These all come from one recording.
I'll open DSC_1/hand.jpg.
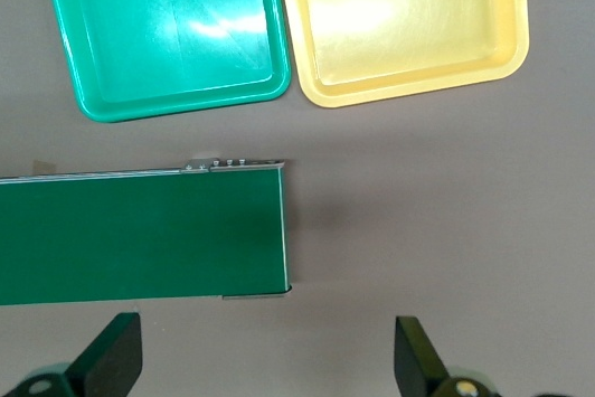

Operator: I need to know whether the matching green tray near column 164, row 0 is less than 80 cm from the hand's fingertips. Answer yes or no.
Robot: Yes
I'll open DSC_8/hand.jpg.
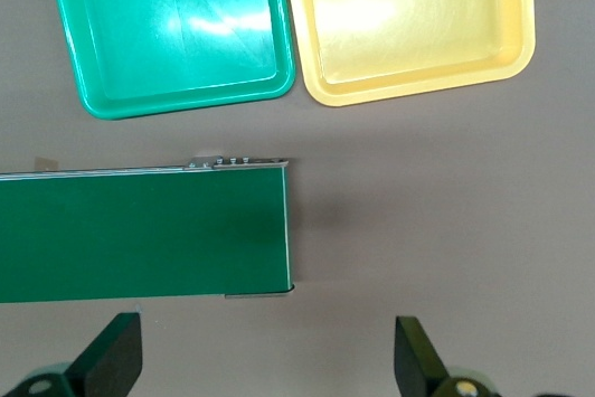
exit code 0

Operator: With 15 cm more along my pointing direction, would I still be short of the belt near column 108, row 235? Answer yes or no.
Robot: Yes
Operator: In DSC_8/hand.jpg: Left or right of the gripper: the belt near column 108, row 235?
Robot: To center on the belt near column 108, row 235, the arm must translate left.
